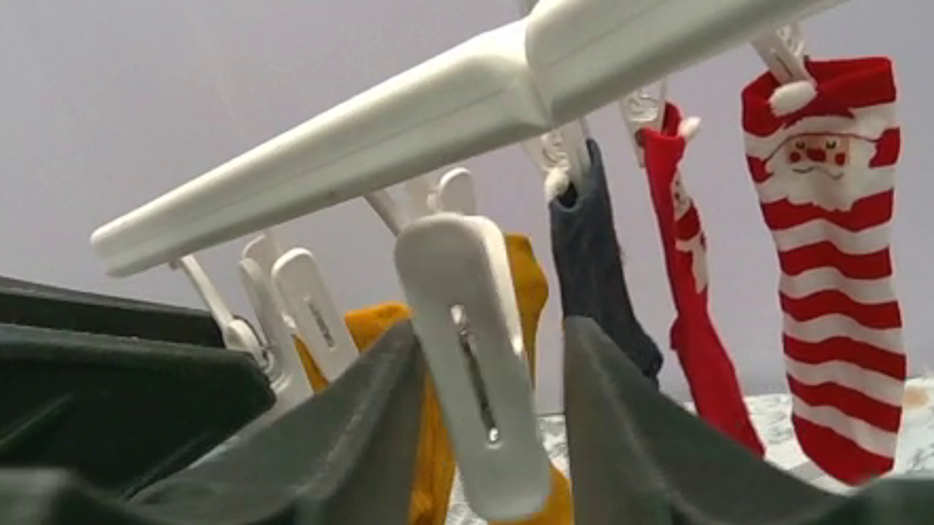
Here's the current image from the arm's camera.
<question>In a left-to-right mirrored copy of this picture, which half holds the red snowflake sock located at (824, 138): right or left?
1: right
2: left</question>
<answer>2: left</answer>
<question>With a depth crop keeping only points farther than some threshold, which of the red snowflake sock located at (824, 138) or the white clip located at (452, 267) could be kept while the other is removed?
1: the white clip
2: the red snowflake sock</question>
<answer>2: the red snowflake sock</answer>
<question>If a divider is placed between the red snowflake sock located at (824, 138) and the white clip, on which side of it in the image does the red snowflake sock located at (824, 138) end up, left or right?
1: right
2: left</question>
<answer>1: right</answer>
